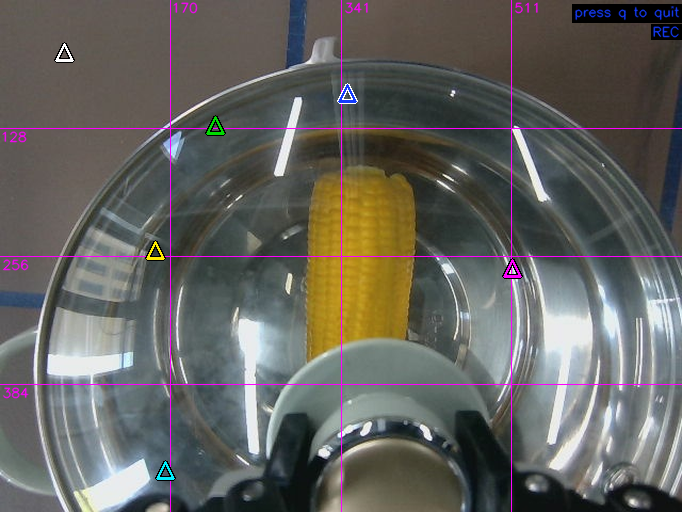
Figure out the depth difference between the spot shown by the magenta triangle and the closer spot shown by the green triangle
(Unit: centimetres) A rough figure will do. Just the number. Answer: 8
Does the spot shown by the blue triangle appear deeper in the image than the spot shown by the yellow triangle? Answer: no
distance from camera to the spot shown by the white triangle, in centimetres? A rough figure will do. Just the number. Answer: 29
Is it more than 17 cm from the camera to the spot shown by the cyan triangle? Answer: yes
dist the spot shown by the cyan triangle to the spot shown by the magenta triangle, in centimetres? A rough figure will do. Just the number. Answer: 19
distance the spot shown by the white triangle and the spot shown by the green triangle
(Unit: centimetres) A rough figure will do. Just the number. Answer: 19
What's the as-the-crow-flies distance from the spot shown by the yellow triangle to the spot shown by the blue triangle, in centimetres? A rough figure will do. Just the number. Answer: 11
